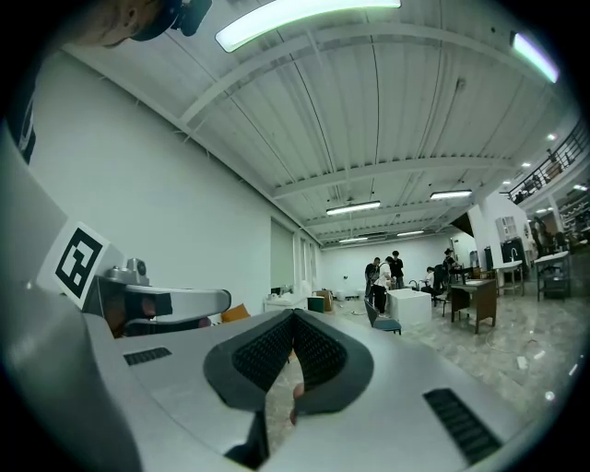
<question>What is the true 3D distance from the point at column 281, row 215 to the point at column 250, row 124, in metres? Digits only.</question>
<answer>2.236</answer>
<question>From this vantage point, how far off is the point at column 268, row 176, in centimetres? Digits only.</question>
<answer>231.7</answer>
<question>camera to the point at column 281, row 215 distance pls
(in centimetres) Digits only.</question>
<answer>344.1</answer>
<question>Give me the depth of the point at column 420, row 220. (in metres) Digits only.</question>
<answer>4.094</answer>
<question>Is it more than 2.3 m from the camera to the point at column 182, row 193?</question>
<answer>no</answer>
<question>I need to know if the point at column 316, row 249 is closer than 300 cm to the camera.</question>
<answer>no</answer>
